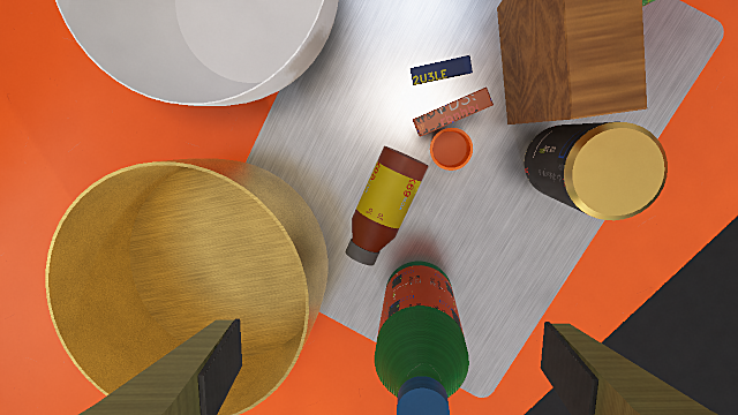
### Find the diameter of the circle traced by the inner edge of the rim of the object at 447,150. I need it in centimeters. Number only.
3.3

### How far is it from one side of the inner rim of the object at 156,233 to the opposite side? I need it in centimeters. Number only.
21.3

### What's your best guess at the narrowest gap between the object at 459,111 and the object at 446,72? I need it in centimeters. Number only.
2.0

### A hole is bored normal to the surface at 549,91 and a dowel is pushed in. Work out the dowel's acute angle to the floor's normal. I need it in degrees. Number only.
90

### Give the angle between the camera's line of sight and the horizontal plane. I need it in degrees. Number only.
79

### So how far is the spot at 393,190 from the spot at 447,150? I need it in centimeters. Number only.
7.0

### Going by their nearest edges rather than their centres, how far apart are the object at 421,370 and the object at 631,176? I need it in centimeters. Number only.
11.6

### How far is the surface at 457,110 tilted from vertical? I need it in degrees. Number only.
90

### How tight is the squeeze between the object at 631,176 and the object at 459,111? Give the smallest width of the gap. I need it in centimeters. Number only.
5.7

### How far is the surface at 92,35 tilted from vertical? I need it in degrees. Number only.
2

